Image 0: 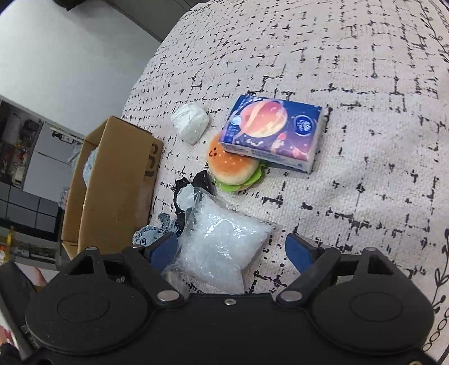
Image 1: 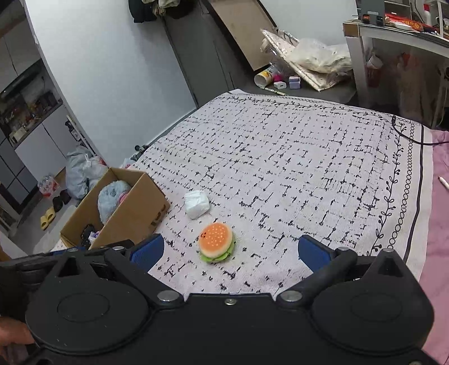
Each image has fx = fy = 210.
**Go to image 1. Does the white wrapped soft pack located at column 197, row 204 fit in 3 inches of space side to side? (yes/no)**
yes

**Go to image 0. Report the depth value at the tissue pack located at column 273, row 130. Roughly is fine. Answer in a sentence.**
Measured from the camera, the tissue pack located at column 273, row 130 is 6 inches away.

